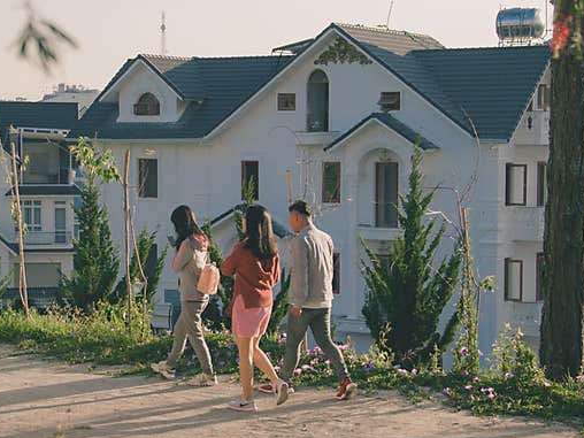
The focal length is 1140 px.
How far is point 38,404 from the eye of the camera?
9745 millimetres

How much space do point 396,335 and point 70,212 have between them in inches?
1707

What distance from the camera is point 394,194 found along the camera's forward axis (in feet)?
118

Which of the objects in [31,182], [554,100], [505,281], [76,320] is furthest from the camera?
[31,182]

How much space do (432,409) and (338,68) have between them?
28.4m

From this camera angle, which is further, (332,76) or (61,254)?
(61,254)

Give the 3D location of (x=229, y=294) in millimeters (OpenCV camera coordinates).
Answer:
(-867, 1050, 15741)

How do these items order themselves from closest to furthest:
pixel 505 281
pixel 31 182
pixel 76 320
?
1. pixel 76 320
2. pixel 505 281
3. pixel 31 182

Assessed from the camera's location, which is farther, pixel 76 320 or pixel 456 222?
pixel 456 222

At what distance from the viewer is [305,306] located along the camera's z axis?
9.70 m

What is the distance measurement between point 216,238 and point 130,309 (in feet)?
88.2

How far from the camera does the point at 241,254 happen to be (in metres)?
9.57

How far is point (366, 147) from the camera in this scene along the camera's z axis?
35.8 meters

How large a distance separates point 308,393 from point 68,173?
47831 millimetres

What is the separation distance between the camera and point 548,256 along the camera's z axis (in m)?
10.7

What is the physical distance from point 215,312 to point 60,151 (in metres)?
39.2

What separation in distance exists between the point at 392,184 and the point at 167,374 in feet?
84.2

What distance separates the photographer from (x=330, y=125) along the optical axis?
37618mm

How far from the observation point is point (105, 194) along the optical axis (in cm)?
4227

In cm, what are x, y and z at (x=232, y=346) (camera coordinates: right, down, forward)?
(-61, 132, 1173)

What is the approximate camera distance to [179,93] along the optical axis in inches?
1609

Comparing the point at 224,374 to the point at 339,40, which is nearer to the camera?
the point at 224,374

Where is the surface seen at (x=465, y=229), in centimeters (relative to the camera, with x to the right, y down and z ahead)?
(205, 12, 1364)
